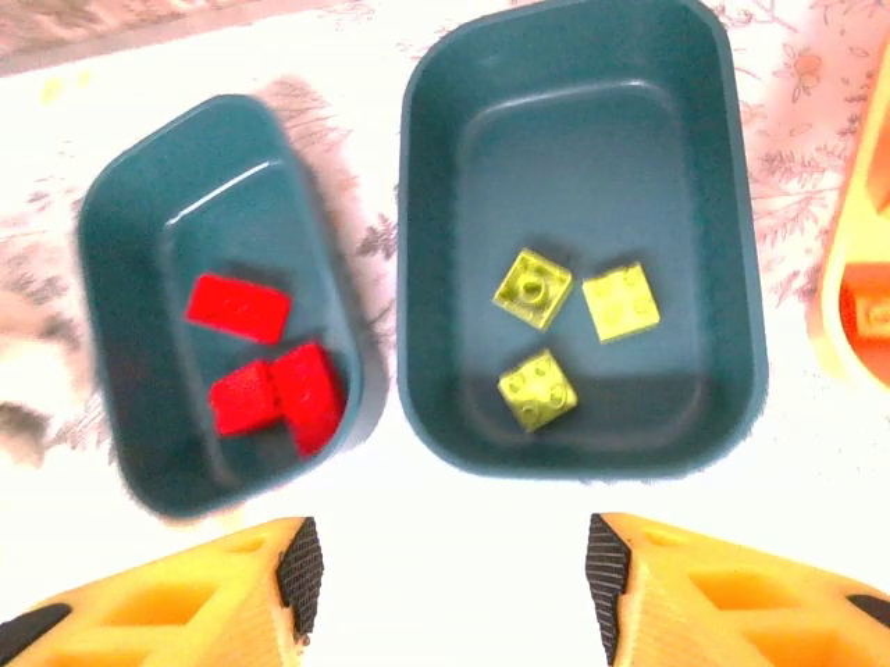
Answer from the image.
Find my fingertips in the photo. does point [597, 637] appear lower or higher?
Lower.
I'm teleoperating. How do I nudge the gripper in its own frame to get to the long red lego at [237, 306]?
Left 13.7 cm, down 6.2 cm, forward 25.8 cm.
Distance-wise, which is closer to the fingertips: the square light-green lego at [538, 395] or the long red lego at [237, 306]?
The square light-green lego.
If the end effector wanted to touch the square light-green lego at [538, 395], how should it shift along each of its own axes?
Right 4.8 cm, down 8.0 cm, forward 17.8 cm.
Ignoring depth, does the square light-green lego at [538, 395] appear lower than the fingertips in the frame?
No.
